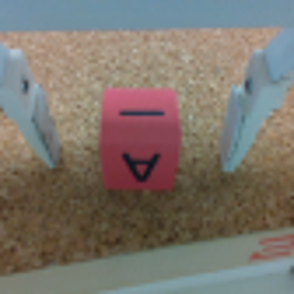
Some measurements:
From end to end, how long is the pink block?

1.8 inches

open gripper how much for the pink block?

1.2 inches

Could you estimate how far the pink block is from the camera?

6.0 inches

